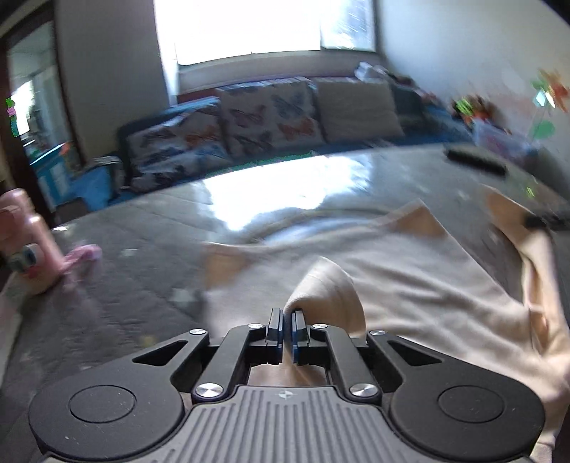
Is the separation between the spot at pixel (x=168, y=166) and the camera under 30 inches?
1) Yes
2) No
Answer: 2
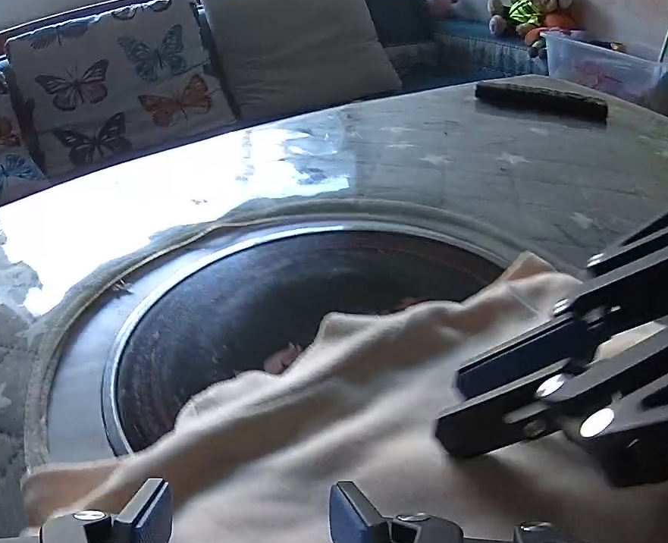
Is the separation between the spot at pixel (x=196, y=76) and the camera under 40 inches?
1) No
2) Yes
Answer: 1
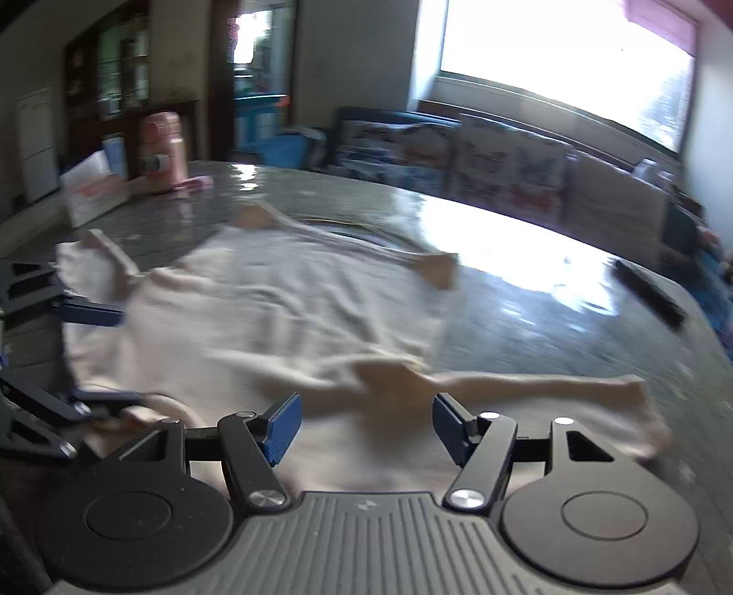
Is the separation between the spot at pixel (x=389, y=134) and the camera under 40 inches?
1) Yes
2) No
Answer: 2
